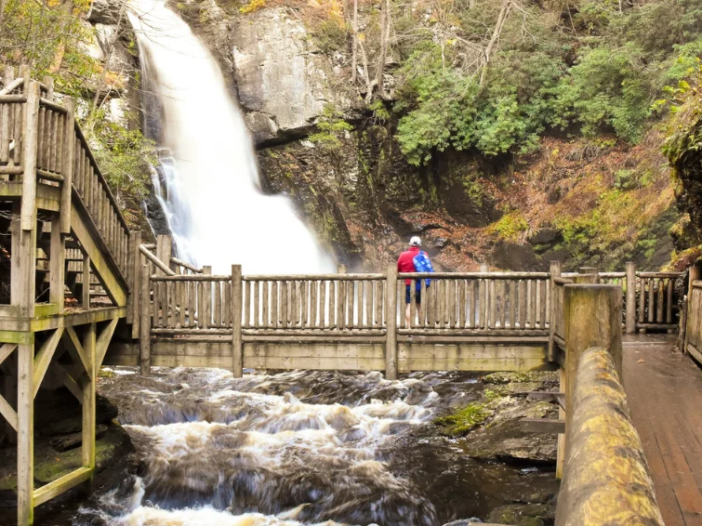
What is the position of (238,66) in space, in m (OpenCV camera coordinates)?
(-4.41, -7.68, 25.13)

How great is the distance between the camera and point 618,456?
1.59m

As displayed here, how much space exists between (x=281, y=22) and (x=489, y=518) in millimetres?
22398

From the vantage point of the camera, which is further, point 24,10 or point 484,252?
point 484,252

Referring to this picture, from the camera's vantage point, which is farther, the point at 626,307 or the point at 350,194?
the point at 350,194

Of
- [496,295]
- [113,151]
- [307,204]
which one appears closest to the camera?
[496,295]

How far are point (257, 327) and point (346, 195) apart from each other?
15165 mm

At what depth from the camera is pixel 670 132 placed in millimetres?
10822

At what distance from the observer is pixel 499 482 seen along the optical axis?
9.64 meters

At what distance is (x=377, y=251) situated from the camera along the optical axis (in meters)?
24.9

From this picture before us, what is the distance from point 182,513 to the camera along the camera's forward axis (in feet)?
29.4

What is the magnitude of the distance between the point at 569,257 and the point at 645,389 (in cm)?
1513

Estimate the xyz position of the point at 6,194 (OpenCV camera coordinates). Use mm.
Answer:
(-4075, -809, 7457)

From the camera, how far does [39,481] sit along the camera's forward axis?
884 centimetres

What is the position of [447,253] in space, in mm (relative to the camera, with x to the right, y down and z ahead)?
(3609, -366, 24646)

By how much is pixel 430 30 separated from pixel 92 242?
67.2ft

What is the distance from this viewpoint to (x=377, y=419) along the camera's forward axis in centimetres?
1231

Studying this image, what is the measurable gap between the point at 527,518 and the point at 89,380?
6.36 m

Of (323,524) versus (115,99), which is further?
(115,99)

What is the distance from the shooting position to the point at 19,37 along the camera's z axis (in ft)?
43.9

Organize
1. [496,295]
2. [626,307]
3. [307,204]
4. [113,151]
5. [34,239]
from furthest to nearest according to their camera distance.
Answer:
[307,204] → [113,151] → [626,307] → [496,295] → [34,239]

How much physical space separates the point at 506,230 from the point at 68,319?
18.1 meters

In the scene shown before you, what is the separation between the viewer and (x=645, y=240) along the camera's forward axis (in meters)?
19.8
